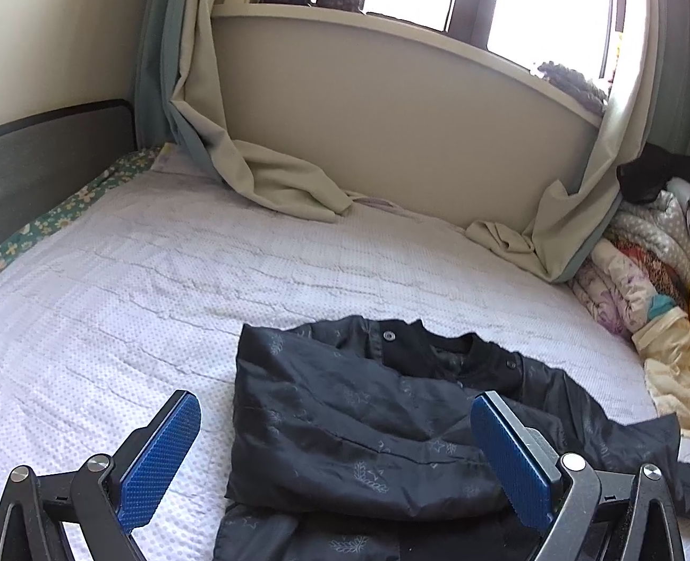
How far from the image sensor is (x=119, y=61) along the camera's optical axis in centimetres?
59.8

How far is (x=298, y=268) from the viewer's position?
54.6 cm

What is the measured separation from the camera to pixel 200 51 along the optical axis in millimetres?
598

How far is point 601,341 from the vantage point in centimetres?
58.6

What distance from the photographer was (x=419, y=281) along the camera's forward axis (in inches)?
23.77

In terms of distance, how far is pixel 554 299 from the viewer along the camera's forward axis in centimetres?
70.2

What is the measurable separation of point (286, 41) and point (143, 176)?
52.3 centimetres

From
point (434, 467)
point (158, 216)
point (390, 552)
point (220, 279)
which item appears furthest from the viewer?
point (158, 216)

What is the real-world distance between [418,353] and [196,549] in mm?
320

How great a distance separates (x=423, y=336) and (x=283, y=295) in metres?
0.21

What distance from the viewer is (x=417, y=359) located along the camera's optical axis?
1.241ft

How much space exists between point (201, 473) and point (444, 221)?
2.944 ft

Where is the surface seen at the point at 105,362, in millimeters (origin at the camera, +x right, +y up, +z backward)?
(-269, -88, -291)

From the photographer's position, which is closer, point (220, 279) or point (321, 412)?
point (321, 412)

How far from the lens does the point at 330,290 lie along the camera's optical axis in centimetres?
51.5

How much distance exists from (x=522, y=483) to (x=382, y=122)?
0.89 metres

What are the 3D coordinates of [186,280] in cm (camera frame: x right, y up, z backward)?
(-23.4, 0.3, -45.0)

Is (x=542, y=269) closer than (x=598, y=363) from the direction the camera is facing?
No

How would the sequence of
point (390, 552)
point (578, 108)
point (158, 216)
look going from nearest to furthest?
point (390, 552)
point (158, 216)
point (578, 108)

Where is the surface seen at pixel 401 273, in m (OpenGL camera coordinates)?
(0.106, 0.014, -0.612)

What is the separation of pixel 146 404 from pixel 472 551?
1.104 feet

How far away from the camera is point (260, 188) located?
0.74 m

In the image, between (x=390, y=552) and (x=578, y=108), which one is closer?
(x=390, y=552)
